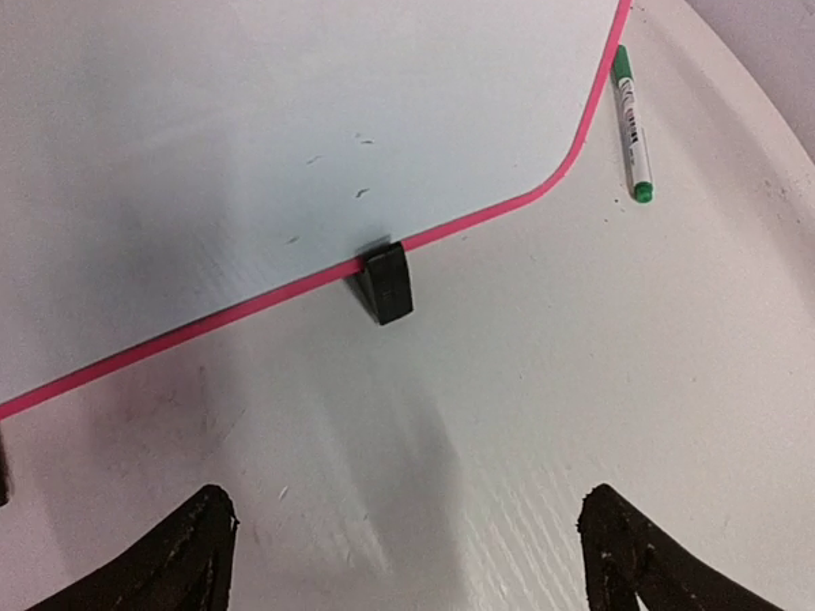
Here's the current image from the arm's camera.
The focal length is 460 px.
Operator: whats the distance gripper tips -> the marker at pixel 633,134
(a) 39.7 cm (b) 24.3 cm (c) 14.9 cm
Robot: b
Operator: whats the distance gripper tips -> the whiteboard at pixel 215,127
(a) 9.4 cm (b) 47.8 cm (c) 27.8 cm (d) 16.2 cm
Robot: a
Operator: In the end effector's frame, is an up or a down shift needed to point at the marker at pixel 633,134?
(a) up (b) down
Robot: a
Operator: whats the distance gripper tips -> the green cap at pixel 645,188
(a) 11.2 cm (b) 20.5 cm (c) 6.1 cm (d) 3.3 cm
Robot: b
